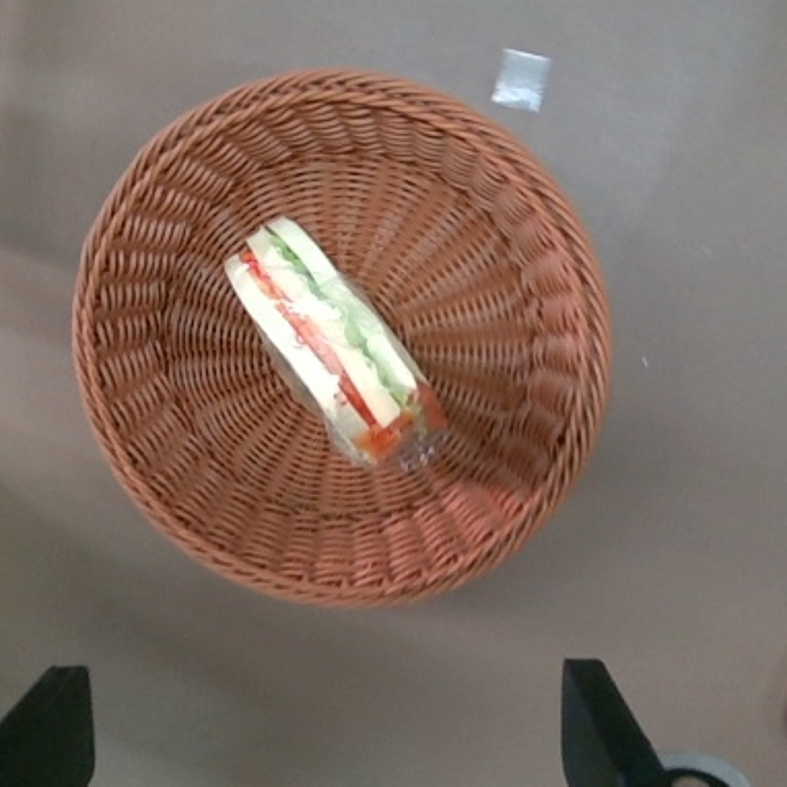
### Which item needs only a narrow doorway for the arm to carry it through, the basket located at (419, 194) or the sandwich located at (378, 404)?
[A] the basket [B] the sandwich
[B] the sandwich

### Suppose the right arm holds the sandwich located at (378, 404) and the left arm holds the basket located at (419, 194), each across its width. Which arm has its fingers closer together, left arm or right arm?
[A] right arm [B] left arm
[A] right arm

